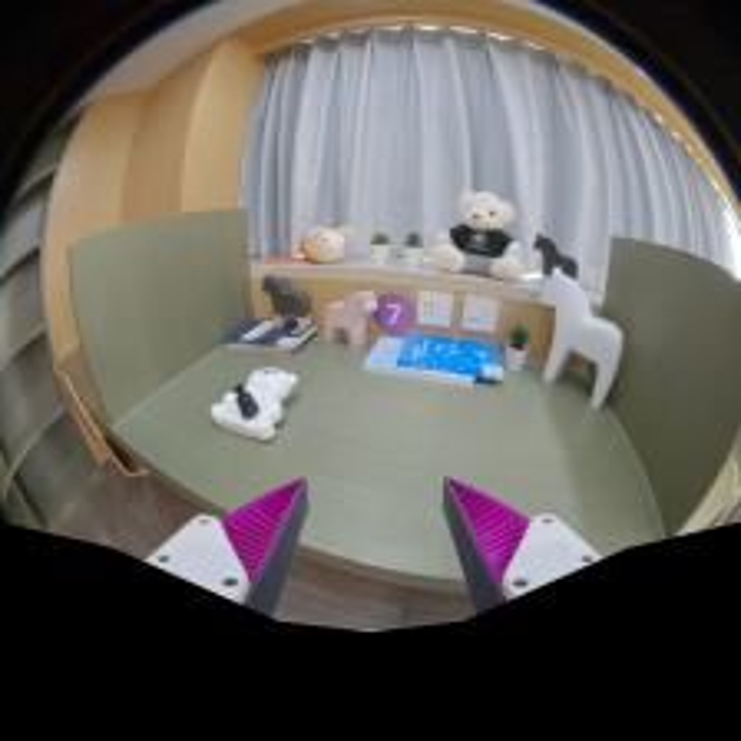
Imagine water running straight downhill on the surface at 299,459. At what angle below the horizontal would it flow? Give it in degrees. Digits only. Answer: 0
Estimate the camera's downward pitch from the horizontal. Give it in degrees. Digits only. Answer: 28
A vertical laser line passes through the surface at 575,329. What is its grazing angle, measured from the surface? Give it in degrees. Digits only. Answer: 1
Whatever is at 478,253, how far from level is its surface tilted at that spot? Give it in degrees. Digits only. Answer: 82
